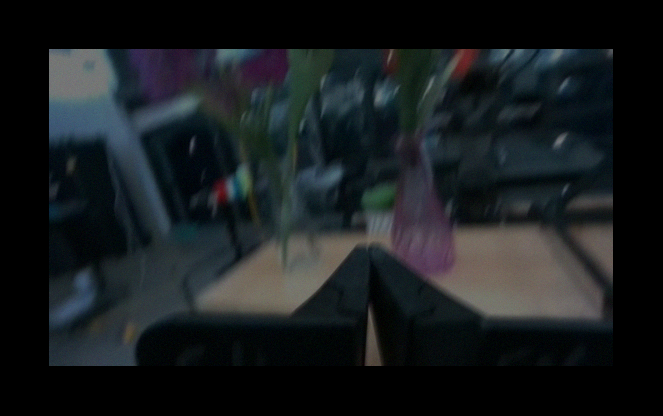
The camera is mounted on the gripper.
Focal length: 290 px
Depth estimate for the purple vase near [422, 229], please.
Looks like 0.29 metres.
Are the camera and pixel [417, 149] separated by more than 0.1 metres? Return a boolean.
true
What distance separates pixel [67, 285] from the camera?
2.78 metres or so.
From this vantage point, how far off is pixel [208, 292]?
0.37 metres, roughly.
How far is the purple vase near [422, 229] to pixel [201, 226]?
About 4.80 metres, straight-line.
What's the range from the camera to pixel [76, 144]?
That's 3.20 metres.
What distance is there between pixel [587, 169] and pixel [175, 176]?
My estimate is 4.59 metres.
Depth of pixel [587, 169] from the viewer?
It's about 0.84 metres away.
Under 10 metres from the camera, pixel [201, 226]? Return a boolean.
true
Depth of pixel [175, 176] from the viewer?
The depth is 4.20 metres.
